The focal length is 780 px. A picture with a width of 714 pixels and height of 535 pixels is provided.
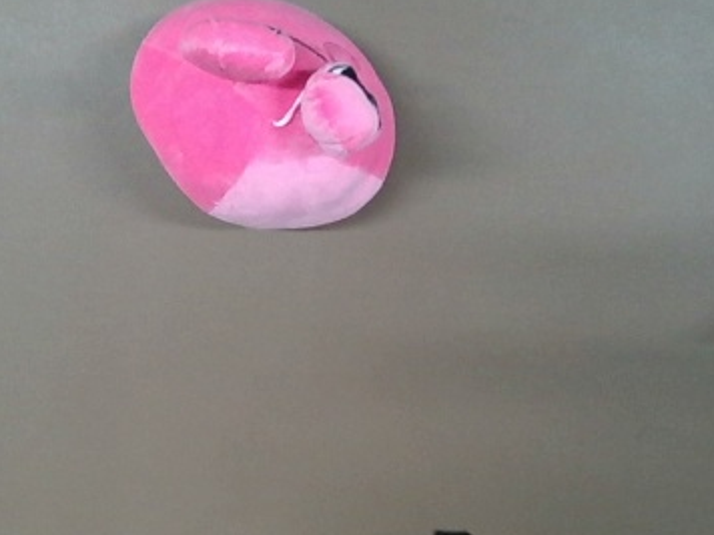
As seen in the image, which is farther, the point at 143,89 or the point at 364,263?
the point at 364,263

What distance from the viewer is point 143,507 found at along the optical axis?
0.64m

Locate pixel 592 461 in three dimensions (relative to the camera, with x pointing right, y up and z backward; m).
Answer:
(0.189, -0.159, -0.658)

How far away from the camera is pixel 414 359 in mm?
635

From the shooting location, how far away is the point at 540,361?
641mm

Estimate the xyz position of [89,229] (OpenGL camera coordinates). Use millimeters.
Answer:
(-214, 31, -601)

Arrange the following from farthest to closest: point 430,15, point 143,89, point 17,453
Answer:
1. point 17,453
2. point 430,15
3. point 143,89

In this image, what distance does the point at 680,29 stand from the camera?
0.60 m

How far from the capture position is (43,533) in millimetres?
642

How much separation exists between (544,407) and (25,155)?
0.46 m

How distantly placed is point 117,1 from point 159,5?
32mm

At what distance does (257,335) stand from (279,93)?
0.23 m

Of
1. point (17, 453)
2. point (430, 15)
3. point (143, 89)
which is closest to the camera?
point (143, 89)

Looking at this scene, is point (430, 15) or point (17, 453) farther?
point (17, 453)

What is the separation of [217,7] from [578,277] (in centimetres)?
34.2

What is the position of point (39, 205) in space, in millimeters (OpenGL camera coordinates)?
(-254, 50, -595)

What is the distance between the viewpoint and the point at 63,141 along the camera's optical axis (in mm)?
588

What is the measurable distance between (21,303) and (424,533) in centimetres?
38.7

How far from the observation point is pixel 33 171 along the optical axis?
23.25 inches

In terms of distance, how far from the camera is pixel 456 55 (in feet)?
1.96

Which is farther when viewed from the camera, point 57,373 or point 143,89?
point 57,373

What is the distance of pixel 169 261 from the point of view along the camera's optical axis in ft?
2.00

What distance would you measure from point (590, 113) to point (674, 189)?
87mm
